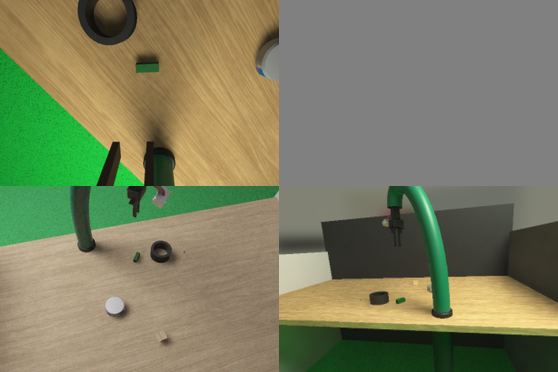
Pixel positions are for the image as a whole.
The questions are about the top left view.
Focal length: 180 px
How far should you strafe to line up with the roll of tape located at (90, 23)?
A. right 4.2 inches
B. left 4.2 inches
B
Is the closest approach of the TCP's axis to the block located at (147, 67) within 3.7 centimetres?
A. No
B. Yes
B
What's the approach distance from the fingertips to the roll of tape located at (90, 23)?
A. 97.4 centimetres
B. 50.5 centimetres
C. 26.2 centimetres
C
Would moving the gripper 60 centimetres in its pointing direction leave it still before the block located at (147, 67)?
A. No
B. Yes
A
